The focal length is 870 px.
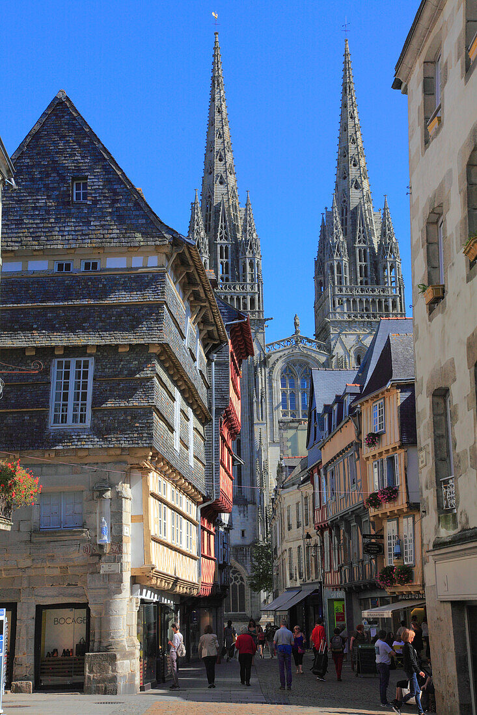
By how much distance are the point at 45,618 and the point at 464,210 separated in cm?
1139

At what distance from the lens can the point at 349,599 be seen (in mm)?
32750

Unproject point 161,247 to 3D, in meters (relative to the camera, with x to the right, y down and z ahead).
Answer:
(-1.72, -2.47, 19.47)

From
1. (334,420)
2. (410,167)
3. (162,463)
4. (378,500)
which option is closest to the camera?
(410,167)

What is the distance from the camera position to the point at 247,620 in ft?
247

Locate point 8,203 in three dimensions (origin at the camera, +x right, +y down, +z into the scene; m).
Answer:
(-5.30, -3.56, 20.06)

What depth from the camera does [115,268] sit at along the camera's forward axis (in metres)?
19.6

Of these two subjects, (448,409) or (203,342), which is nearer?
(448,409)

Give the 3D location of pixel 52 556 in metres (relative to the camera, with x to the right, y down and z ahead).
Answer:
(-3.73, 4.00, 17.44)

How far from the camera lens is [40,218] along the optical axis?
19.9 metres

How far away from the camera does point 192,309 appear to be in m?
24.3

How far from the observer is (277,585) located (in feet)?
184

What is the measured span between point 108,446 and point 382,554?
490 inches

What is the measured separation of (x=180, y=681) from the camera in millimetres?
20859

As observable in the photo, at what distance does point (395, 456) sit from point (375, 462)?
5.35 ft

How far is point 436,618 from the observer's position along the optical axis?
45.1ft

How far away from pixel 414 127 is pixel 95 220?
764cm

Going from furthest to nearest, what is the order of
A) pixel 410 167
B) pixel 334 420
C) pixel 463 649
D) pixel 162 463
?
pixel 334 420, pixel 162 463, pixel 410 167, pixel 463 649

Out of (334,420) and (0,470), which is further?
(334,420)

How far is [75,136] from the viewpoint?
20.8 m

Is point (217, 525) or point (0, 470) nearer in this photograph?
point (0, 470)

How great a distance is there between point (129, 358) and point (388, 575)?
11507 mm

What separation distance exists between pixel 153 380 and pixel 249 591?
6269cm
